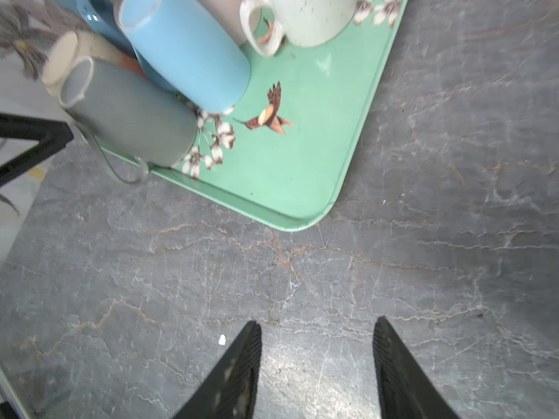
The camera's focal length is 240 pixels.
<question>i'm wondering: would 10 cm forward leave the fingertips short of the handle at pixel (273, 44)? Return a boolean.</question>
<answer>true</answer>
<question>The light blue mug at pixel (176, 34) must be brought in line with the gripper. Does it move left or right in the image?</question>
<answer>right</answer>
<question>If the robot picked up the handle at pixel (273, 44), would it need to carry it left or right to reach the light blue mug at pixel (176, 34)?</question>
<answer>left</answer>
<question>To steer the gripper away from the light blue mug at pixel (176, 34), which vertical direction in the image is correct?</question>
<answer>down</answer>
